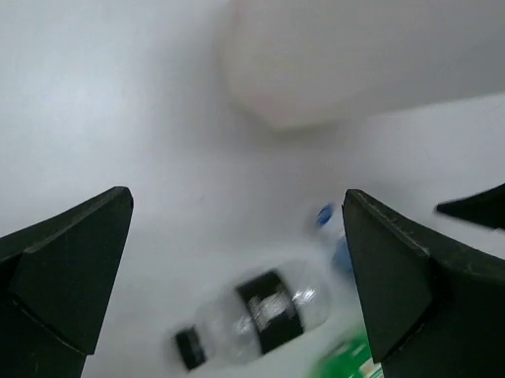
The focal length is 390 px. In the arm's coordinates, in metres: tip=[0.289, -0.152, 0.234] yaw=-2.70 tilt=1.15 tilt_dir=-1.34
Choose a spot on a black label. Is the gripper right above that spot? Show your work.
Black label: pixel (267, 296)
Spot straight below the gripper: (141, 219)
Error right in the picture ≈ 0.097 m
Error up in the picture ≈ -0.062 m
Picture right, in the arm's axes = (cos(yaw), sin(yaw)) = (cos(-2.70), sin(-2.70)) = (-0.904, -0.427)
Picture up, in the arm's axes = (-sin(yaw), cos(yaw)) = (0.427, -0.904)
Move = error right · picture right + error up · picture up = 0.097 · (-0.904, -0.427) + (-0.062) · (0.427, -0.904) = (-0.114, 0.015) m
Goal = tip + move = (0.289, -0.152) + (-0.114, 0.015) = (0.175, -0.137) m
Length of the move = √((-0.114)² + 0.015²) = 0.115 m
Lined up (within 0.02 m)? 0.115 ≥ 0.02, so no
